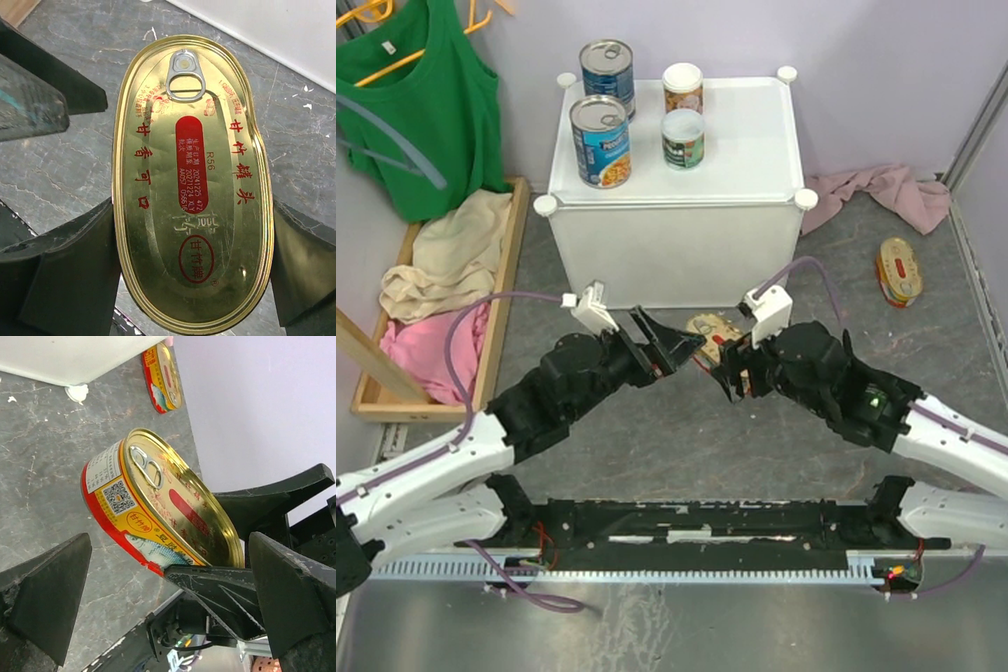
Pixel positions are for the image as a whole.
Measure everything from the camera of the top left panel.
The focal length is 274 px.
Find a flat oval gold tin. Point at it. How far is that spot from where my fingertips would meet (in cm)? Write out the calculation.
Where the fingertips would meet: at (194, 199), depth ~ 14.9 cm
Flat oval gold tin: at (191, 189), depth ~ 12.6 cm
Ahead = object depth - fingertip depth = 12.6 - 14.9 = -2.3 cm
Right of the fingertips ~ -0.1 cm
Down from the fingertips ~ -0.7 cm
Total distance = sqrt(ahead**2 + right**2 + down**2) = sqrt((-2.3)**2 + (-0.1)**2 + (-0.7)**2) = 2.4 cm
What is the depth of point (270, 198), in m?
0.12
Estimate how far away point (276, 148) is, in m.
0.35
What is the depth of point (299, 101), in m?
0.36
